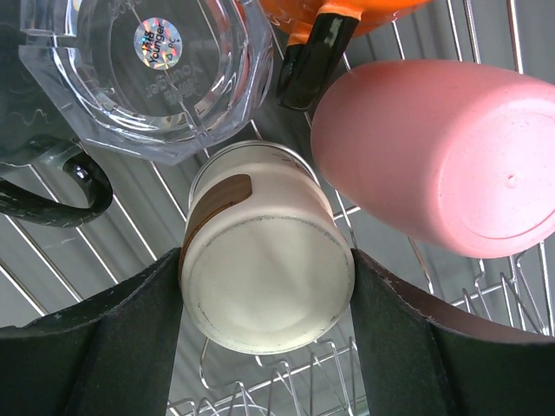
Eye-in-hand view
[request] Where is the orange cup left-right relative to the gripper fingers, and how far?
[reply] Right by 1.8 cm.
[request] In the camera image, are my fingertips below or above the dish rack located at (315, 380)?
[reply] Above.
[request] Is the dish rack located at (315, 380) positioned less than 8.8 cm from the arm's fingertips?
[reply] Nope.
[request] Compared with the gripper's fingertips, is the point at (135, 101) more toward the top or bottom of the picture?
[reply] Top.
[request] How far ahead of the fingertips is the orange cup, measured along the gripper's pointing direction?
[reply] 3.4 cm.
